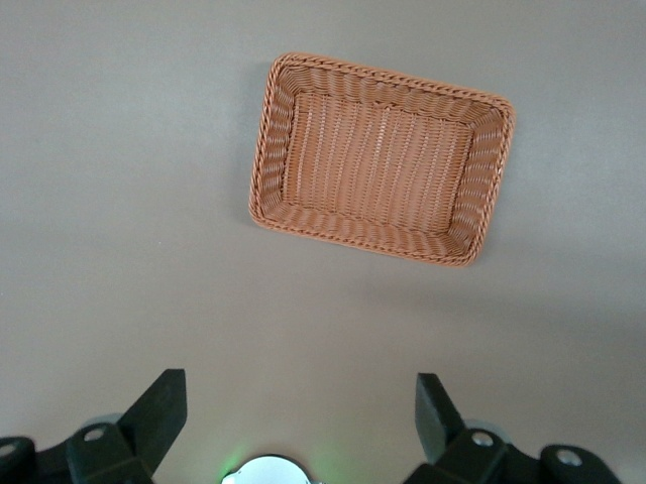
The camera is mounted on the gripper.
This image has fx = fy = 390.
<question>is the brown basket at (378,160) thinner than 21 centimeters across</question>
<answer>no</answer>
